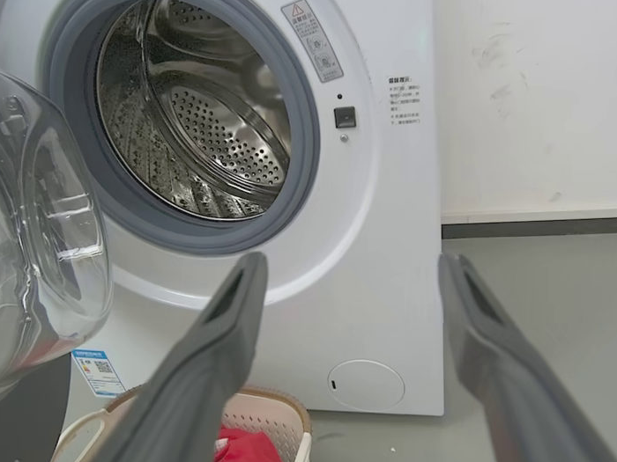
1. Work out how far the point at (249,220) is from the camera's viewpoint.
Approximately 22.5 inches
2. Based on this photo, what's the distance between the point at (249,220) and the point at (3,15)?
Approximately 14.1 inches
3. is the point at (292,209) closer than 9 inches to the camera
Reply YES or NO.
NO
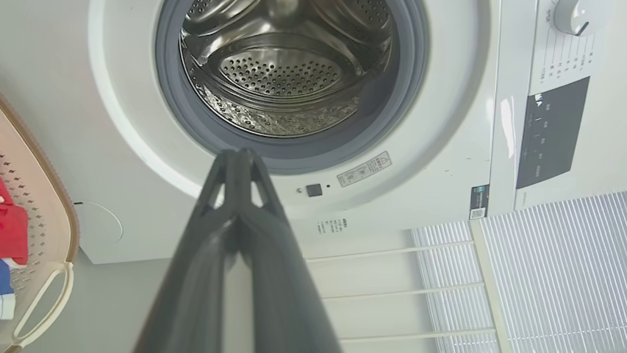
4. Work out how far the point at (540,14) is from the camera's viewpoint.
Approximately 16.8 inches
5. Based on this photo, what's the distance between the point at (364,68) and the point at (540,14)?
Approximately 7.9 inches
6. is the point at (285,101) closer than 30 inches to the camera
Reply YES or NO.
YES
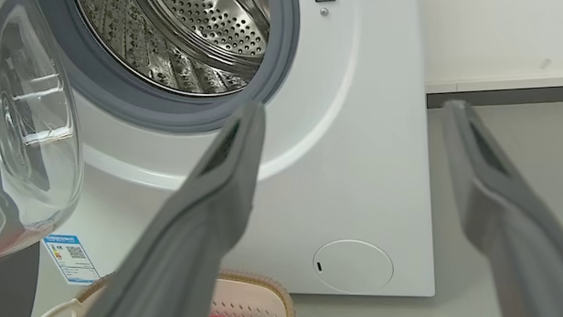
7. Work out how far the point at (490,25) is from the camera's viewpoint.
Approximately 37.8 inches
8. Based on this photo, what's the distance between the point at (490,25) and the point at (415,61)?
Approximately 25.5 inches
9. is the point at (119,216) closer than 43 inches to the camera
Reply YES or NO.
YES
